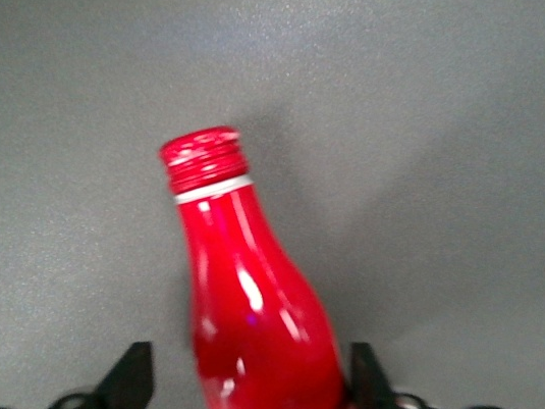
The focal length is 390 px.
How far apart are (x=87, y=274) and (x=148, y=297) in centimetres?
2.7

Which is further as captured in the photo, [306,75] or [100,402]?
[306,75]

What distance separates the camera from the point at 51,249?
0.159m

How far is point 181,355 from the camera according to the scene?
165 millimetres

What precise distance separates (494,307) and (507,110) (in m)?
0.083

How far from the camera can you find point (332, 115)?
0.159m

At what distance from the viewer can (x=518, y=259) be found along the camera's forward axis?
16.6 cm

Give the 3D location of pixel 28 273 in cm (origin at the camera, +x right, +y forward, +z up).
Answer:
(-10.1, 16.0, -2.9)

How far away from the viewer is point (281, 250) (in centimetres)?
14.9

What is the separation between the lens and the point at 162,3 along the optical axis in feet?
0.502

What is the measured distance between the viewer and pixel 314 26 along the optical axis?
156mm

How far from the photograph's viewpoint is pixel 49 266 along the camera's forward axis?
0.524 feet

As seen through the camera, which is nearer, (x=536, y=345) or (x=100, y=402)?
(x=100, y=402)

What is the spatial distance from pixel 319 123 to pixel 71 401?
0.125m

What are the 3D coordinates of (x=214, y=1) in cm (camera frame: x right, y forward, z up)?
(-2.2, 15.4, 7.8)

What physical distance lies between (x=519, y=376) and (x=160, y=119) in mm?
190

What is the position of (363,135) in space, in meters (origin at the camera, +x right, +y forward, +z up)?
(0.037, 0.160, 0.028)

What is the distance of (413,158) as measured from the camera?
0.161m

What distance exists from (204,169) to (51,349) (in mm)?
104
